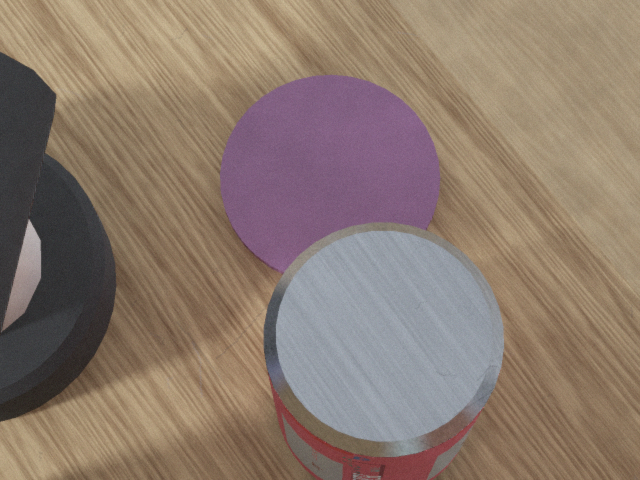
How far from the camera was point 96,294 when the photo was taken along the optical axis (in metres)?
0.505

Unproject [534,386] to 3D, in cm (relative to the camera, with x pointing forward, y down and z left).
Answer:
(52.6, 5.6, -8.2)

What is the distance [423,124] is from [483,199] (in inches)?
1.52

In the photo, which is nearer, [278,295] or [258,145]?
[278,295]

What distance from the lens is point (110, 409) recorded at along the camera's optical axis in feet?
1.723

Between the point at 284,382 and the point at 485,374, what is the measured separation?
0.199 ft

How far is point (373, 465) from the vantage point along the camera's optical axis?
0.430 m

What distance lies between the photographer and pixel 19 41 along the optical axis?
0.572 meters

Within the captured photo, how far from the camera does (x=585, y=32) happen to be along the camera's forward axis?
1.534 m

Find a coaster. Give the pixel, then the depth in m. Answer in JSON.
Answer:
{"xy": [325, 166], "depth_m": 0.550}

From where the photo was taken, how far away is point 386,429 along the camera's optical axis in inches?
16.20

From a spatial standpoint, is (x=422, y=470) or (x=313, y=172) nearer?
(x=422, y=470)

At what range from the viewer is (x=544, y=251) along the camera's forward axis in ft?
1.779

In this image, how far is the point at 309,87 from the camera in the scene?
1.837ft

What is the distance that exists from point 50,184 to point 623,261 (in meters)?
1.029

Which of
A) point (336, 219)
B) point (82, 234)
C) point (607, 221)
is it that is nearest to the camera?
point (82, 234)

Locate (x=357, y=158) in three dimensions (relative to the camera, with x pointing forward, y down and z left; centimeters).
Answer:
(55.0, -3.2, -1.5)

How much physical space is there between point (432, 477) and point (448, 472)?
0.69 inches
